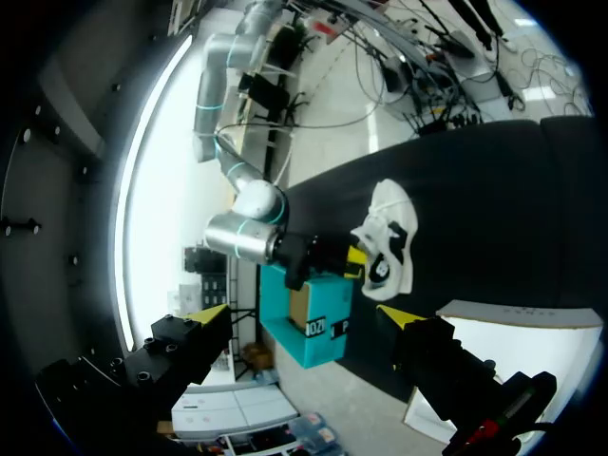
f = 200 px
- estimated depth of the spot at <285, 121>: 2836 millimeters
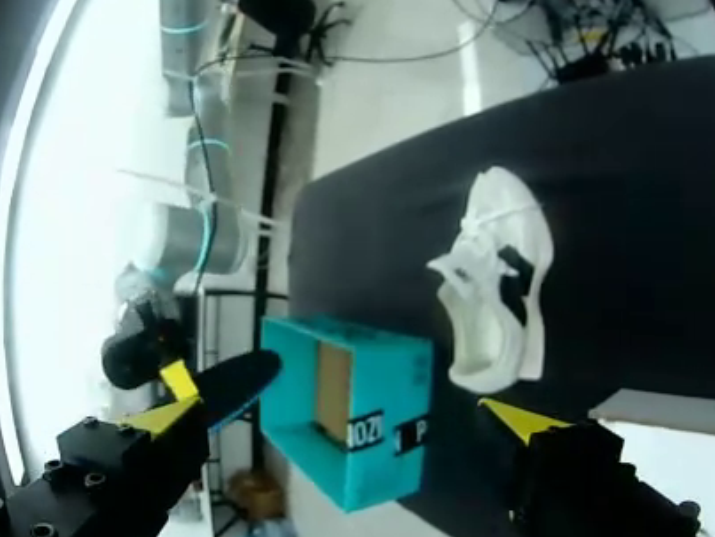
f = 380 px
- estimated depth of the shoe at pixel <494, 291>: 406 millimeters
